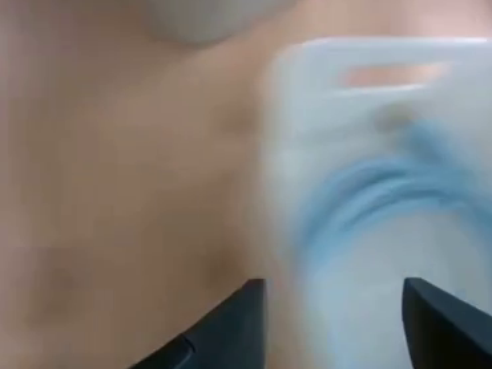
Q1. Question for the scene: gripper goes 60 millimeters ahead in its facing direction — is the light blue coil still beyond it?
A1. yes

Q2. lateral offset of the light blue coil from the gripper fingers?
A2. 57 millimeters right

